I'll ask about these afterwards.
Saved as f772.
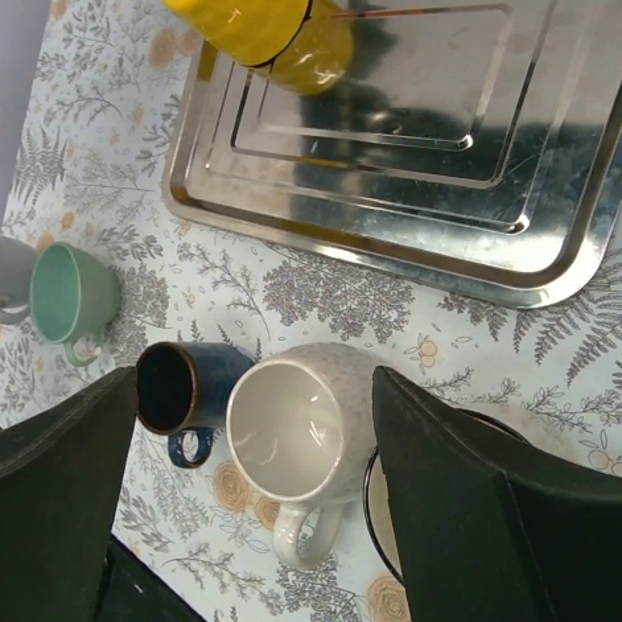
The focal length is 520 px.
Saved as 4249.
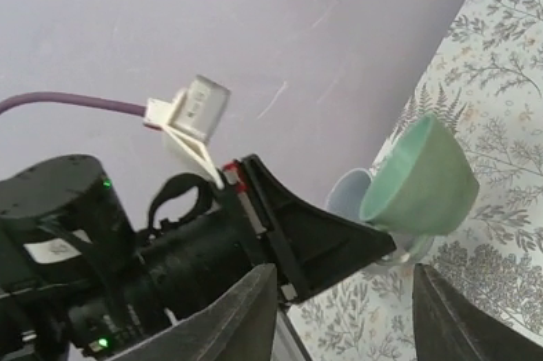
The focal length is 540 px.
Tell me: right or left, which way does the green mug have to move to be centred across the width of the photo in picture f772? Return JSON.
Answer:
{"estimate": "right"}
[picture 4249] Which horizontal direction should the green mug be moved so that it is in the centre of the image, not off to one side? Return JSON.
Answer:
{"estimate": "left"}
